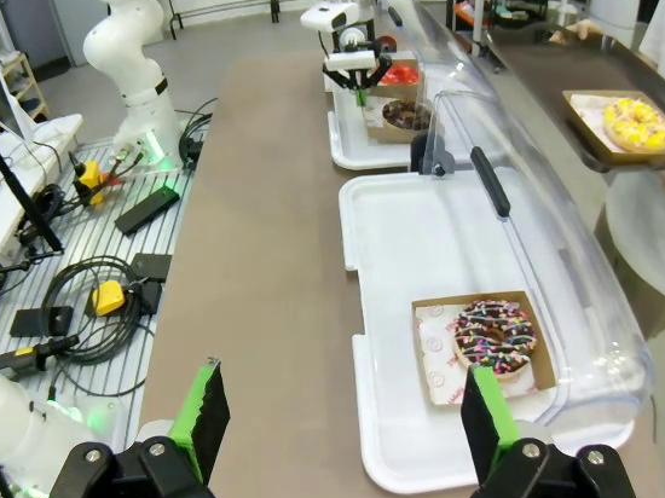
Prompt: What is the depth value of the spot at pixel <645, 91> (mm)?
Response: 483

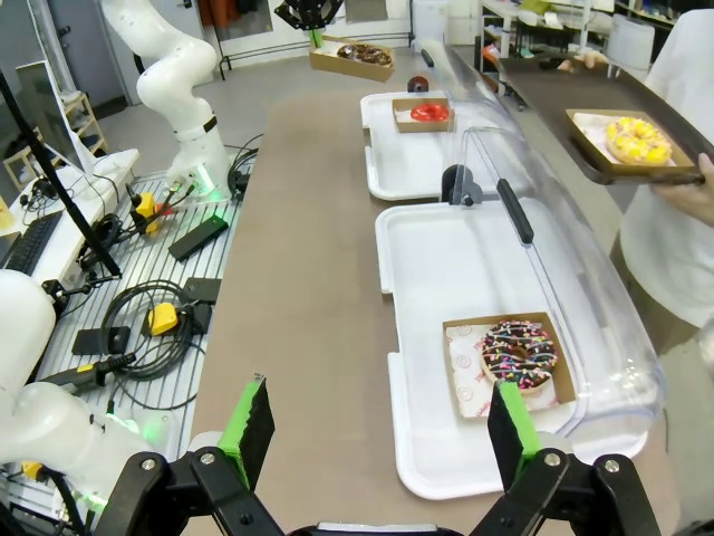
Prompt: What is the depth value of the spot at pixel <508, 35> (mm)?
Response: 2730

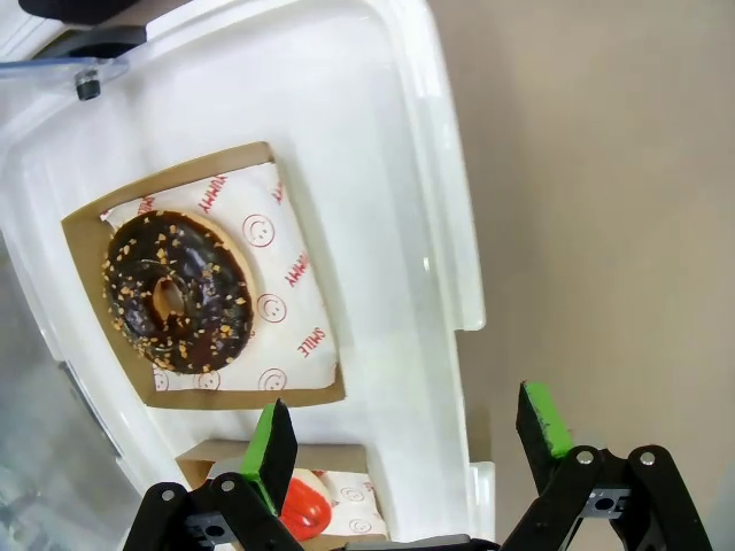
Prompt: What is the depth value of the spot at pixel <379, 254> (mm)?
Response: 198

